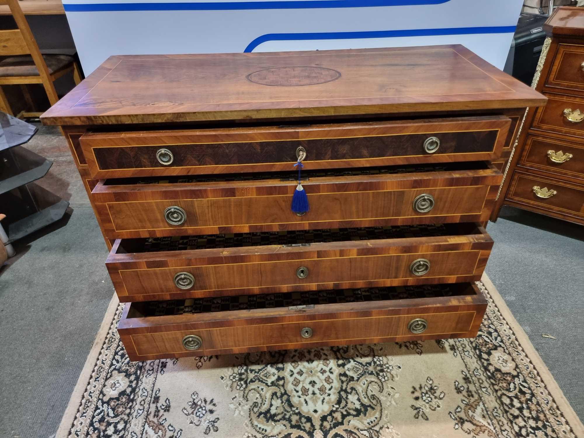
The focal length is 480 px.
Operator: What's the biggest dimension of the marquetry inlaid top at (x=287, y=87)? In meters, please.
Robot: Roughly 1.200 m.
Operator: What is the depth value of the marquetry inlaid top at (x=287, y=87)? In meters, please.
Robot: Approximately 1.164 m.
